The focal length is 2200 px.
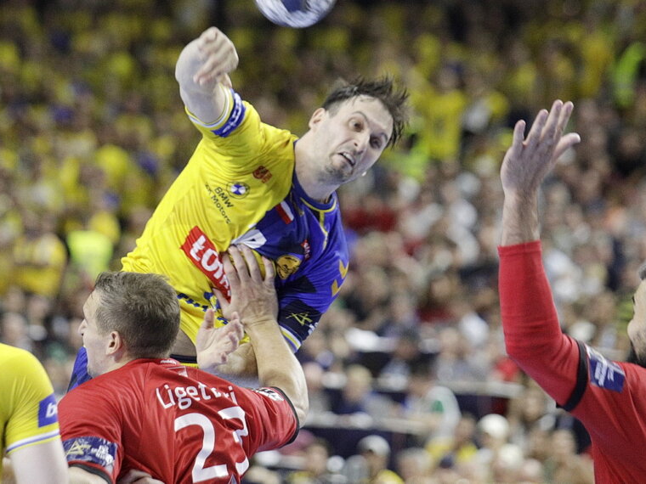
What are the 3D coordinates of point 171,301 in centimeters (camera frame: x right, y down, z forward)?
(-64, 25, 932)

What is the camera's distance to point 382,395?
84.9ft

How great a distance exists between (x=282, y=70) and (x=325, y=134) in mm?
27979

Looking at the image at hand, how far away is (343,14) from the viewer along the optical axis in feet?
139

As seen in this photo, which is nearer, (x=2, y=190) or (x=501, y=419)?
(x=501, y=419)

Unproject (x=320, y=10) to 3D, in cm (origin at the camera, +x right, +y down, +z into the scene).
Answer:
(-1, -129, 1226)

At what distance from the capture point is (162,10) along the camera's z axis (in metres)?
42.1

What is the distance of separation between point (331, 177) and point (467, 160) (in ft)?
78.9

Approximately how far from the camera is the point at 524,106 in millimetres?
37212

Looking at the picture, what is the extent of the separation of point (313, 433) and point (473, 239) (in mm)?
8926

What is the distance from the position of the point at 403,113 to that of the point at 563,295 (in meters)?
16.4

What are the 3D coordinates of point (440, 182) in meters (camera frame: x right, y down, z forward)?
(1.82, -0.93, 34.08)

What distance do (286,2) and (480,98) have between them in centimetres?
2572

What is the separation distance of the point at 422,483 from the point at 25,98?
1739 cm

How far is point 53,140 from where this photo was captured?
112 feet

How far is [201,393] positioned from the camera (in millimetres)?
9130

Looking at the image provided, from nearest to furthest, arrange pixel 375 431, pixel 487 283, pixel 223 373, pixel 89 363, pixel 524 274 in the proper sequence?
pixel 524 274
pixel 89 363
pixel 223 373
pixel 375 431
pixel 487 283

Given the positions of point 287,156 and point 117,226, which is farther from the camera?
point 117,226

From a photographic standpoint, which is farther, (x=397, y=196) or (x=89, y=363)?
(x=397, y=196)

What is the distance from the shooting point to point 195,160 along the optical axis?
12.5 m

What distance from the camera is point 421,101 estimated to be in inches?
1472

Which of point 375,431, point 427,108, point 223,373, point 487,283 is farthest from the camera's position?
point 427,108

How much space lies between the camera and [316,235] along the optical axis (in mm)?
12531
